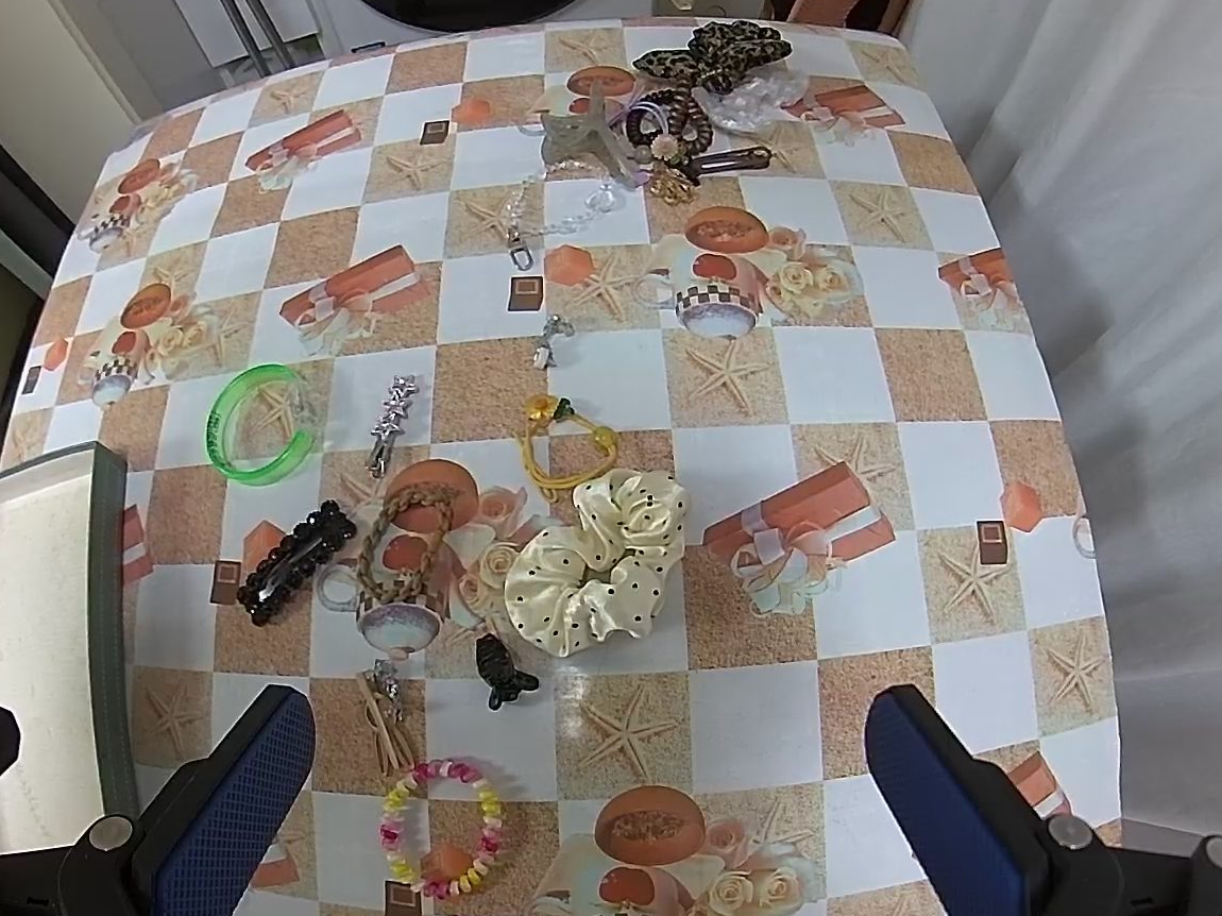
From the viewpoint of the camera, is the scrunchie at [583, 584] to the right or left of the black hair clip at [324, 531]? right
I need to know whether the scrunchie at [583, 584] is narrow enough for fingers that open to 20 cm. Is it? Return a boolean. true
